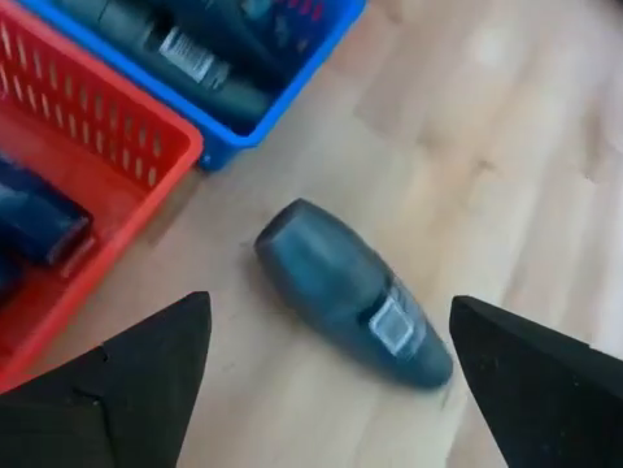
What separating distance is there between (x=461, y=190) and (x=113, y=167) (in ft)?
0.732

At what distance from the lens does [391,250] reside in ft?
0.844

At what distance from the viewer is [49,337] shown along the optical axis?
0.423ft

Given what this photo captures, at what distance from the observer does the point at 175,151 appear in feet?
0.553

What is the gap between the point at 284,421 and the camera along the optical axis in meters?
0.200

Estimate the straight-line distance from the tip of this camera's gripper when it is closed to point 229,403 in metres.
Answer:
0.111

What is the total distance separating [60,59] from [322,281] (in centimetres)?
13.8

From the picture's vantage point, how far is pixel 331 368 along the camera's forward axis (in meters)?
0.218

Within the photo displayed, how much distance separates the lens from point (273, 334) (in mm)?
212

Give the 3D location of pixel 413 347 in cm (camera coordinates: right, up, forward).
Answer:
(5.0, -5.6, 20.8)

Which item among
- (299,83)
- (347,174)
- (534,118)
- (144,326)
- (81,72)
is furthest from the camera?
(534,118)

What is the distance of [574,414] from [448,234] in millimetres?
219

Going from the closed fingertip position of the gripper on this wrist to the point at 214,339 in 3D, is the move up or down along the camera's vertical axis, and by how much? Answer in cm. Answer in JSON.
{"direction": "down", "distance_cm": 3.1}

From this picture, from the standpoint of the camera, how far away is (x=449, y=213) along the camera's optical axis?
287mm

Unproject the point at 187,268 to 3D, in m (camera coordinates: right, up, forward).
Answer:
(-0.062, -0.017, 0.207)

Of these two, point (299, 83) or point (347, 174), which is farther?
point (347, 174)

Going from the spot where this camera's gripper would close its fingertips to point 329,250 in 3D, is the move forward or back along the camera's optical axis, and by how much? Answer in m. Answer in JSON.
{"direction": "forward", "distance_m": 0.084}

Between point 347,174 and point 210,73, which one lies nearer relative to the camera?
point 210,73

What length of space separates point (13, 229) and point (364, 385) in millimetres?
176

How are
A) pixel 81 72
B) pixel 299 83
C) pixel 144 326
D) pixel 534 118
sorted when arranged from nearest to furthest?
pixel 144 326 < pixel 81 72 < pixel 299 83 < pixel 534 118

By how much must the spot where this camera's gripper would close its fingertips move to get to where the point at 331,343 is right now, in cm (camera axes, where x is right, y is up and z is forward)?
(0.5, -3.8, 11.2)

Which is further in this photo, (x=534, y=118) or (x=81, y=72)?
(x=534, y=118)

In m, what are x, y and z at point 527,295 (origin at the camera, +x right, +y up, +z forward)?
(0.145, -0.042, 0.288)

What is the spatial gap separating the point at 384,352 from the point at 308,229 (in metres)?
0.071

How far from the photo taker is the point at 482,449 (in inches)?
9.22

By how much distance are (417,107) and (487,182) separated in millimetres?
75

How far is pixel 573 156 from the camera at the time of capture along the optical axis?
366 millimetres
